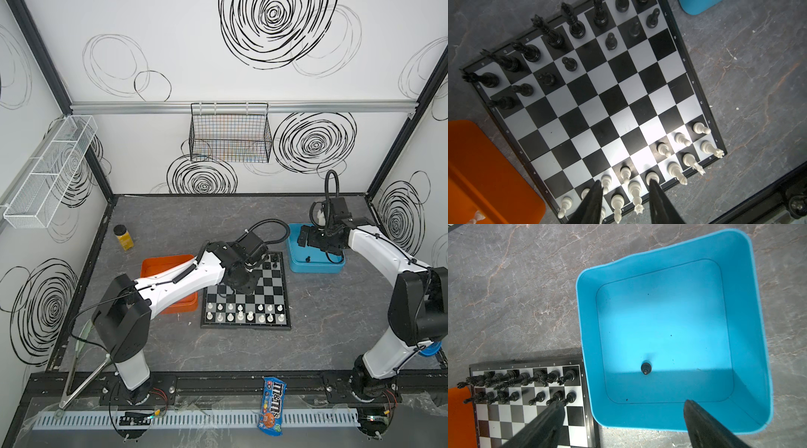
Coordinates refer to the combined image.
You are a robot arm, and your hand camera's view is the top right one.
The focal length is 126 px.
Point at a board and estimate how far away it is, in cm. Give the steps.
Location: (613, 101)
Edges: (516, 154), (690, 60)
Size in the image = sqrt((690 - 516)^2 + (154 - 60)^2) = 198 px
Actual size ≈ 27.8 cm
Distance from the camera = focal length * actual size / size in the image = 126 * 27.8 / 198 = 17.7 cm
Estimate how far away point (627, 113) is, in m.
0.182
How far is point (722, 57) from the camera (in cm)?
20.2
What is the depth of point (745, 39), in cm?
20.2
